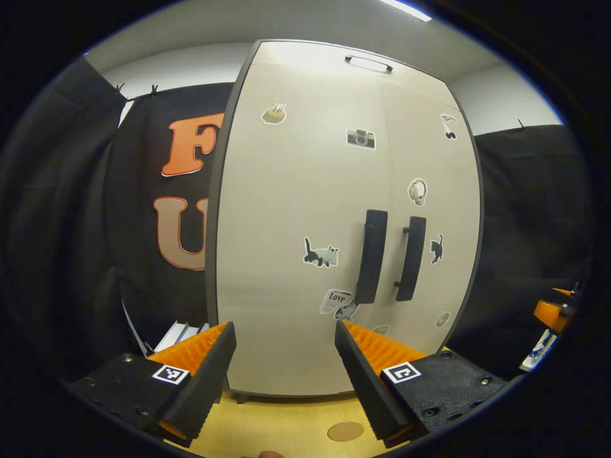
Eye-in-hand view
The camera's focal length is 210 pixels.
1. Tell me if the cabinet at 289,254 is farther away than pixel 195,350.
yes
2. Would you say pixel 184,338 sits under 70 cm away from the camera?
yes
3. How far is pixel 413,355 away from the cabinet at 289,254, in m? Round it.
0.22
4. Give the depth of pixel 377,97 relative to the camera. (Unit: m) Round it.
0.29
